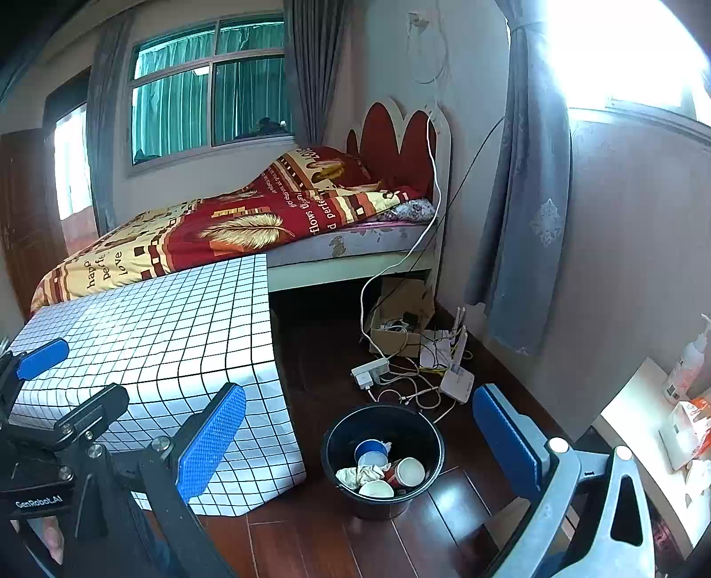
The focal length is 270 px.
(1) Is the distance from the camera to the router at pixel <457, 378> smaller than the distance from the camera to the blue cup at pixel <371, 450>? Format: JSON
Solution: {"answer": false}
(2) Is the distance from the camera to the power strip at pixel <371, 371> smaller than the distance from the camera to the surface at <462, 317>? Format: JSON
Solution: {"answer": true}
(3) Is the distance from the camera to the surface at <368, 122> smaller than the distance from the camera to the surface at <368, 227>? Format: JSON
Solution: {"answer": false}
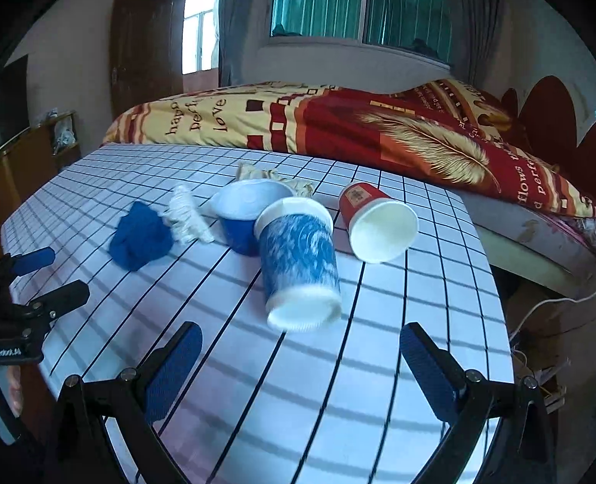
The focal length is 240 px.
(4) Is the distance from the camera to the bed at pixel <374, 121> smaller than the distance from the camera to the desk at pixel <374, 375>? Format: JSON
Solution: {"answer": false}
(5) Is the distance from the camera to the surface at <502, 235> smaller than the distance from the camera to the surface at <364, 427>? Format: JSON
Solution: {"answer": false}
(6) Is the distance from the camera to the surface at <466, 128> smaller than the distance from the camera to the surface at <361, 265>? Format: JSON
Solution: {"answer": false}
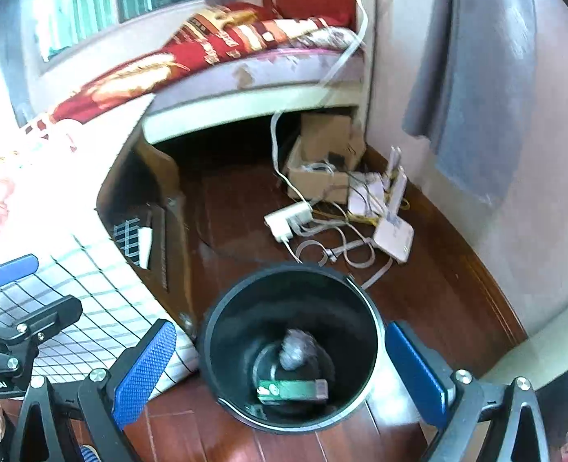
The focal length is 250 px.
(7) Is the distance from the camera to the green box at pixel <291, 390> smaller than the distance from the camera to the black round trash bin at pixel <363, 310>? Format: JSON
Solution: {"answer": false}
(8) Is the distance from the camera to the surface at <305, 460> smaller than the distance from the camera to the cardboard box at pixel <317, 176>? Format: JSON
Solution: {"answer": true}
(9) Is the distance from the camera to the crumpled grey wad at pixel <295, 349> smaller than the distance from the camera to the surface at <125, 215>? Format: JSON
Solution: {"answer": true}
